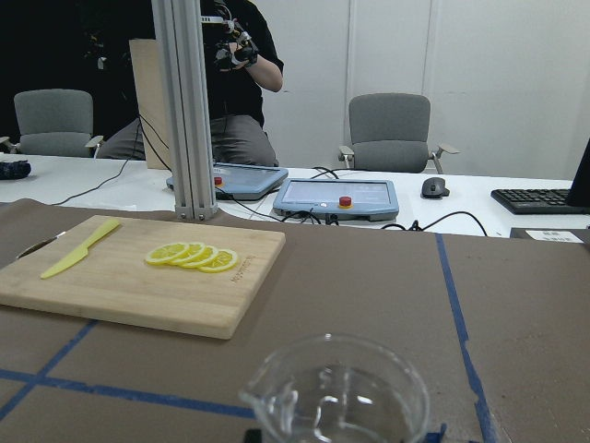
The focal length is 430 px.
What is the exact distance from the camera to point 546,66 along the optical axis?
2254 millimetres

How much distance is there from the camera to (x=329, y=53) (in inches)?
94.28

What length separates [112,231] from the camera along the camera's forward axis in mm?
652

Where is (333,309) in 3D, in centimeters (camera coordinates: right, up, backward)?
(4.3, -10.3, -49.3)

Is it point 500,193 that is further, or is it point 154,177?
point 154,177

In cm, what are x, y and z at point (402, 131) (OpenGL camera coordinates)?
(57.5, 47.9, -230.8)

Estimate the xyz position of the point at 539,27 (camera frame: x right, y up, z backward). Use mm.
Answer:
(1258, 995, -2191)

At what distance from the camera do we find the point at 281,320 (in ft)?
1.56

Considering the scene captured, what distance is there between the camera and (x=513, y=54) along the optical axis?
2.26 m

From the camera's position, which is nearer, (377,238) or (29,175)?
(377,238)

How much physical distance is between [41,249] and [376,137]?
6.408ft

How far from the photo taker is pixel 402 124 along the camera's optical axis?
2296 mm

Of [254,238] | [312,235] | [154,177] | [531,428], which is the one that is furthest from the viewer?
[154,177]

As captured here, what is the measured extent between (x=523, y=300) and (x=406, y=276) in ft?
0.46

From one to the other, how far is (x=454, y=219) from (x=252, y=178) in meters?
0.55

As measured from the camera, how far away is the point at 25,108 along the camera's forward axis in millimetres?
2483

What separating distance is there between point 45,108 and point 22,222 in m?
2.13

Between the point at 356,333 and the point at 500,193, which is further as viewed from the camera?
the point at 500,193

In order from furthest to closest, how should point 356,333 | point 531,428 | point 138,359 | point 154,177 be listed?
point 154,177
point 356,333
point 138,359
point 531,428

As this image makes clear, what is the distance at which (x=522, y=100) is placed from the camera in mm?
2333

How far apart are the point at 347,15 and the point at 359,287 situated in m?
2.14

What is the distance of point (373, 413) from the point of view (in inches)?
14.21

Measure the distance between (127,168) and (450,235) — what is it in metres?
1.11
